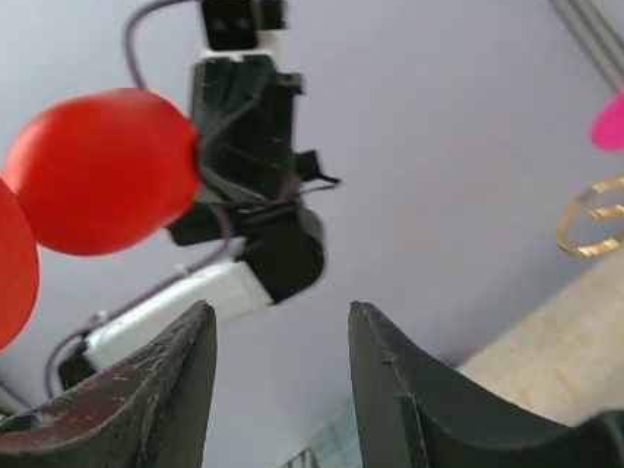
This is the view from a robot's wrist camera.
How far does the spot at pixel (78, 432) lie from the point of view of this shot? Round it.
7 centimetres
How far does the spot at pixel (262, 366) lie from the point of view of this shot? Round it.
93 centimetres
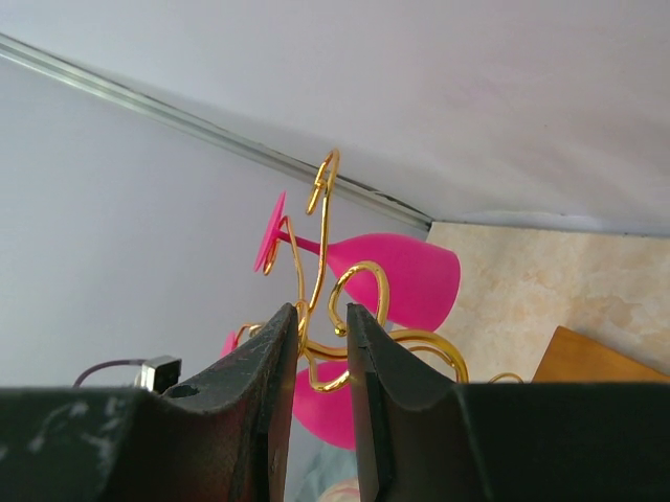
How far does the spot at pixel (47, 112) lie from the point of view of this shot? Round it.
72 centimetres
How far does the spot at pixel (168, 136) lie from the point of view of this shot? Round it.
77 centimetres
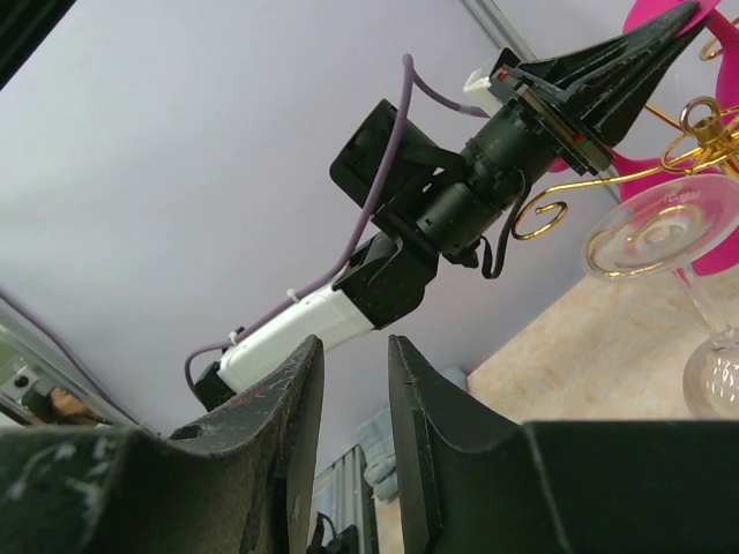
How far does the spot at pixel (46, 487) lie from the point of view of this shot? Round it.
3 centimetres
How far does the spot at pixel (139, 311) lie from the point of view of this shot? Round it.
87 centimetres
